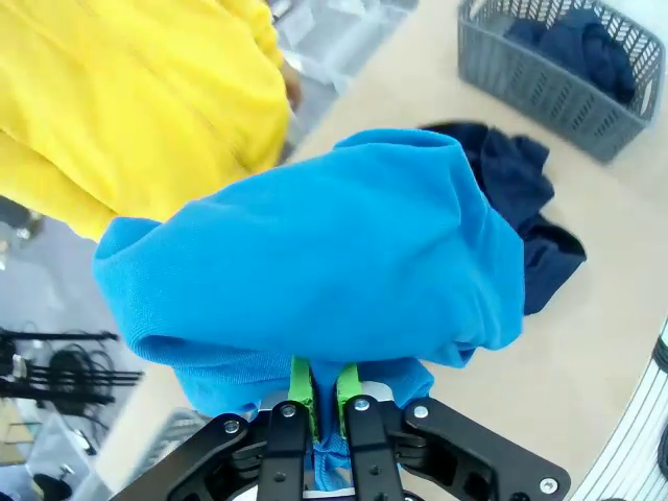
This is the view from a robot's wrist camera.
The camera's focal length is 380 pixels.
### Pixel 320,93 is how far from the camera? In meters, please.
Approximately 1.634 meters.

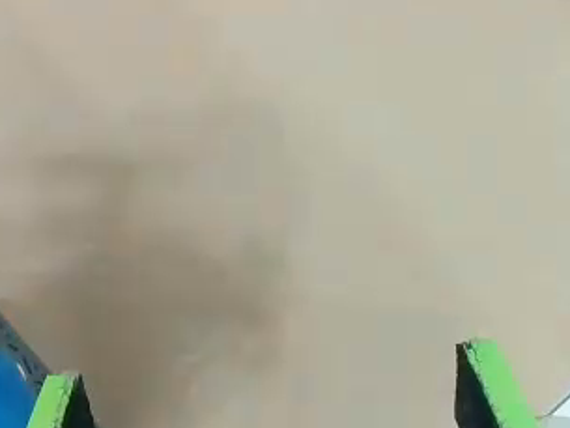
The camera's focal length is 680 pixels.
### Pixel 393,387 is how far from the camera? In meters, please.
Approximately 0.452 meters.

